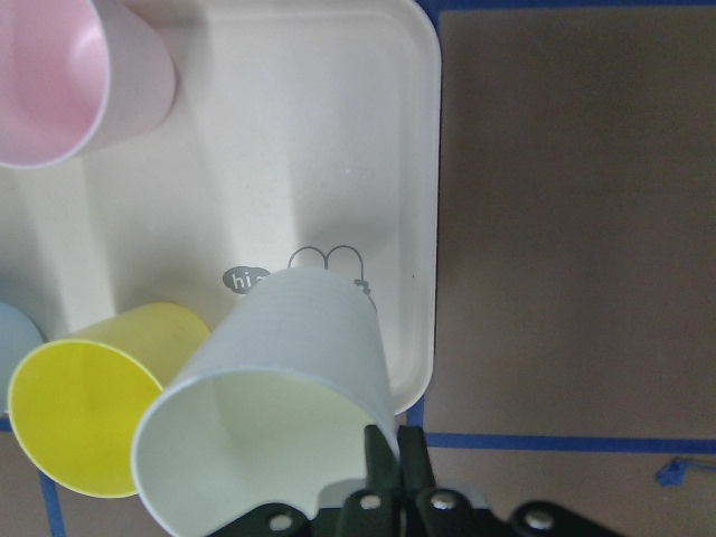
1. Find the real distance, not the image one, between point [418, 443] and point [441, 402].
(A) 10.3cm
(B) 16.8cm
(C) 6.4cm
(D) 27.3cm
B
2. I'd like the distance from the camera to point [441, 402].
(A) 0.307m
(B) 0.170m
A
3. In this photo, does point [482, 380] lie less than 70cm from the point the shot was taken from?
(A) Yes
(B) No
A
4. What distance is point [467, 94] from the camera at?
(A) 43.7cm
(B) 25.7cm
B
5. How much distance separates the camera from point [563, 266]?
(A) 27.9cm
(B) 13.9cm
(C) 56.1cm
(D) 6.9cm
A
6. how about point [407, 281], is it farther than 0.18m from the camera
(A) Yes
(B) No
A
